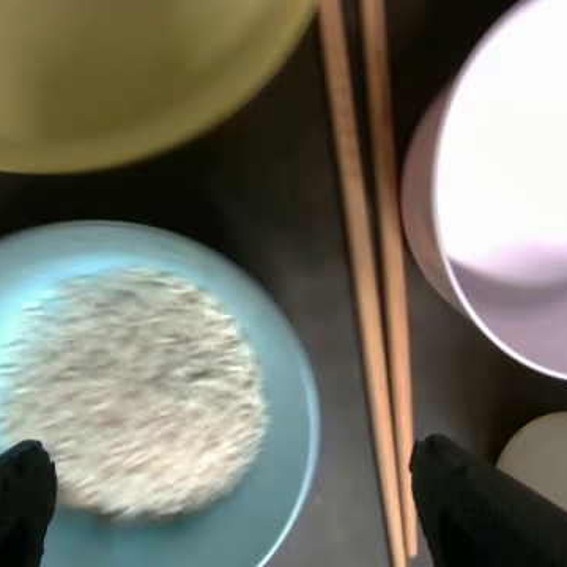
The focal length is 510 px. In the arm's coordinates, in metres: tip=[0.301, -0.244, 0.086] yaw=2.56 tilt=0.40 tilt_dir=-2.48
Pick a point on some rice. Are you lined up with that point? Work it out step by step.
Rice: at (131, 377)
Where the gripper would land: (192, 360)
Error right in the picture ~ -0.021 m
Error up in the picture ~ -0.005 m
Picture right, in the arm's axes = (cos(yaw), sin(yaw)) = (cos(2.56), sin(2.56)) = (-0.836, 0.549)
Picture up, in the arm's axes = (-sin(yaw), cos(yaw)) = (-0.549, -0.836)
Move = error right * picture right + error up * picture up = -0.021 * (-0.836, 0.549) + (-0.005) * (-0.549, -0.836) = (0.020, -0.007) m
Target = tip + move = (0.301, -0.244) + (0.020, -0.007) = (0.321, -0.251) m
Length of the move = sqrt(0.020**2 + (-0.007)**2) = 0.021 m
Lined up (within 0.02 m)? 0.021 >= 0.02, so no
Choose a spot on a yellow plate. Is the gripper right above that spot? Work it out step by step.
Yellow plate: at (11, 85)
Where the gripper would land: (192, 360)
Error right in the picture ~ -0.060 m
Error up in the picture ~ 0.092 m
Picture right, in the arm's axes = (cos(yaw), sin(yaw)) = (cos(2.56), sin(2.56)) = (-0.836, 0.549)
Picture up, in the arm's axes = (-sin(yaw), cos(yaw)) = (-0.549, -0.836)
Move = error right * picture right + error up * picture up = -0.060 * (-0.836, 0.549) + 0.092 * (-0.549, -0.836) = (0.000, -0.110) m
Target = tip + move = (0.301, -0.244) + (0.000, -0.110) = (0.301, -0.354) m
Length of the move = sqrt(0.000**2 + (-0.110)**2) = 0.110 m
Lined up (within 0.02 m)? 0.110 >= 0.02, so no
